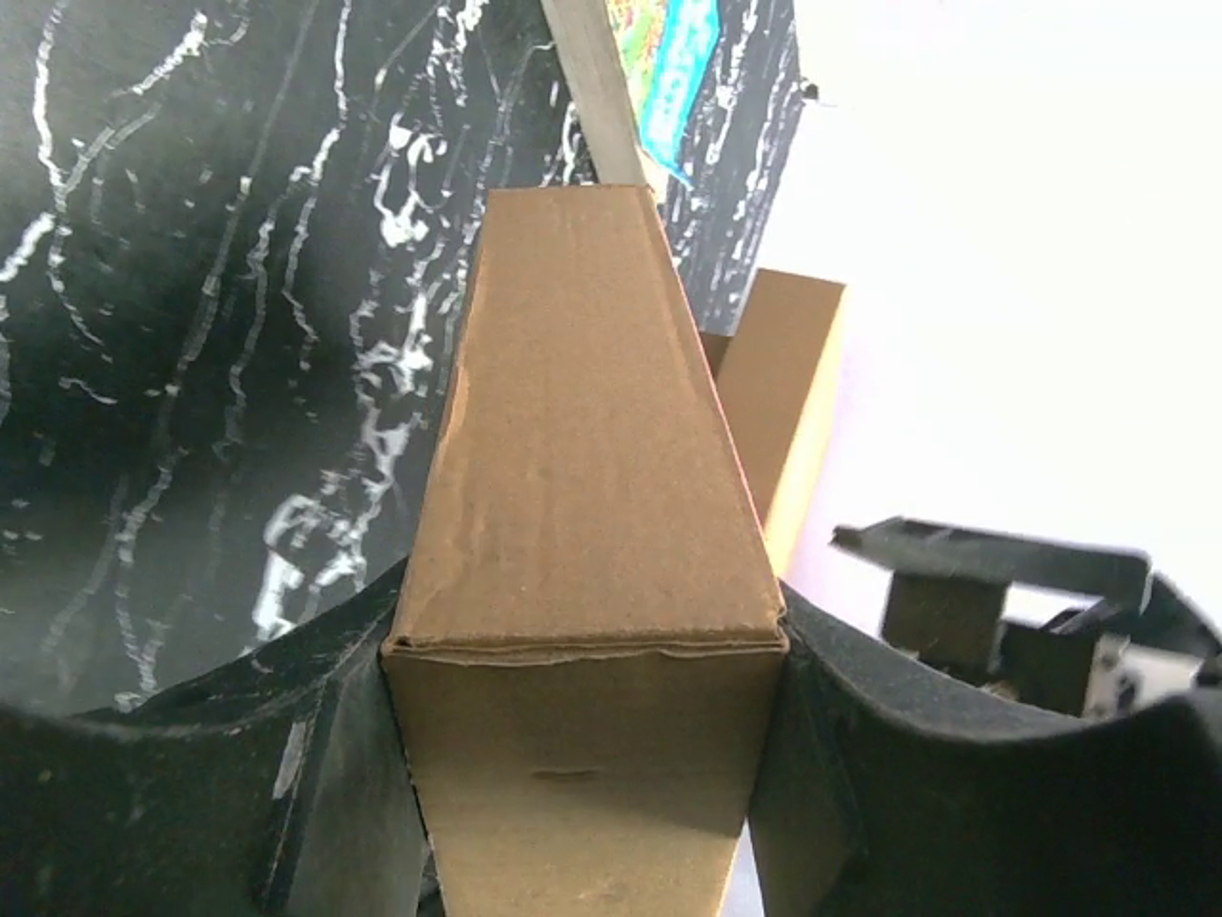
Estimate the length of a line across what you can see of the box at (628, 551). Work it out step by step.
Real size ≈ 4.9 cm
Opposite edges: (415, 551), (764, 551)
Apparent size = 764 - 415 = 349 px
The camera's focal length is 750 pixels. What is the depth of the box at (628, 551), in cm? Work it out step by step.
Depth = focal length · real size / apparent size = 750 · 4.9 / 349 = 10.5 cm
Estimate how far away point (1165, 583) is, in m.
0.354
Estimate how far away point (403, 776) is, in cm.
10.4
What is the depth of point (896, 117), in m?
0.809
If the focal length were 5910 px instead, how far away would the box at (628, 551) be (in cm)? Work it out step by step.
Depth = focal length · real size / apparent size = 5910 · 4.9 / 349 = 83.0 cm
